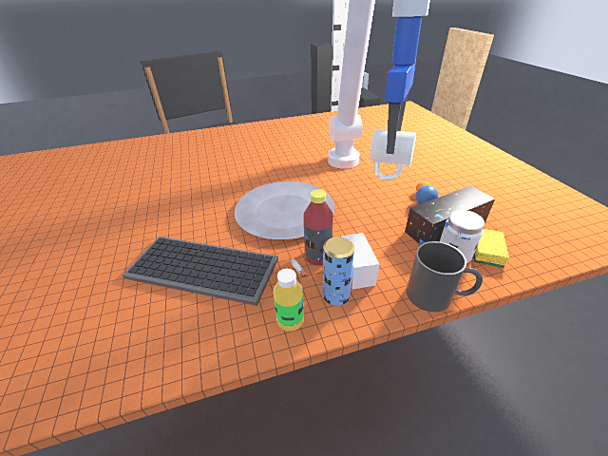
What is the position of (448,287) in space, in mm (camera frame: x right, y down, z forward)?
(249, 102, 545)

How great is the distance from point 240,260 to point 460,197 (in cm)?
53.0

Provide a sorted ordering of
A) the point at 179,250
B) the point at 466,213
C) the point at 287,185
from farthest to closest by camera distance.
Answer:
the point at 287,185 > the point at 179,250 > the point at 466,213

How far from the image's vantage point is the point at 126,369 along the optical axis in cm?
51.8

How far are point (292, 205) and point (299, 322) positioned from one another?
0.378 m

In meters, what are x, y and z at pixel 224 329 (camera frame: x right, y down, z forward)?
(-0.143, 0.182, 0.572)

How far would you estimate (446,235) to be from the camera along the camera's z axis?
0.661 meters

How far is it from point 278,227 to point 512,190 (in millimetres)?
670

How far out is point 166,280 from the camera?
2.124 feet

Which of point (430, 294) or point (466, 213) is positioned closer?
point (430, 294)

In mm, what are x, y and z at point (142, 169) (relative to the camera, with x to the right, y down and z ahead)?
(-538, -194, 1054)

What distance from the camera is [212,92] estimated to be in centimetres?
183.0

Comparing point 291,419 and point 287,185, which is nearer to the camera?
point 287,185

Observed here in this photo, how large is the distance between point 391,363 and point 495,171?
0.775 meters

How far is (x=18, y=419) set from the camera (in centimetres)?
46.3

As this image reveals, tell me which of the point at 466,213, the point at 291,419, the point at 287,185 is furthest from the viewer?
the point at 291,419

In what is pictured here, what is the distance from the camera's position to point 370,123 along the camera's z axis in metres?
1.314

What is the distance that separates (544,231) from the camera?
758mm

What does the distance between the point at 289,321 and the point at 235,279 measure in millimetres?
158

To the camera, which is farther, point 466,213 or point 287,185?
point 287,185

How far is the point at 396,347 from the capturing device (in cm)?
126.7

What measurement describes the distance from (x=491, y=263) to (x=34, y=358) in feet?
2.872

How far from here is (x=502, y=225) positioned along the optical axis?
779 millimetres
